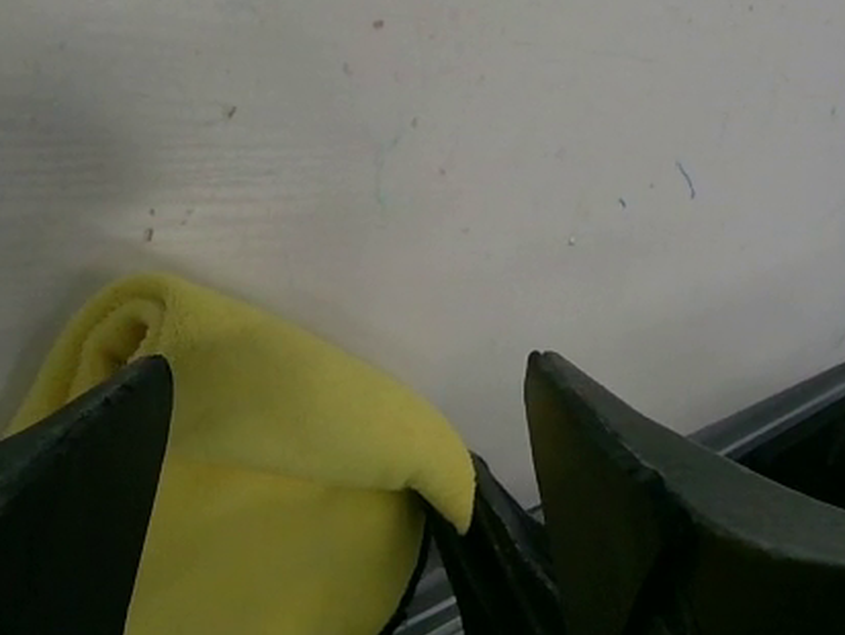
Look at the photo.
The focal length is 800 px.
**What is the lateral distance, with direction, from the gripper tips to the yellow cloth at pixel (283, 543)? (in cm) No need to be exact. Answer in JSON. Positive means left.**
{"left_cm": 2}

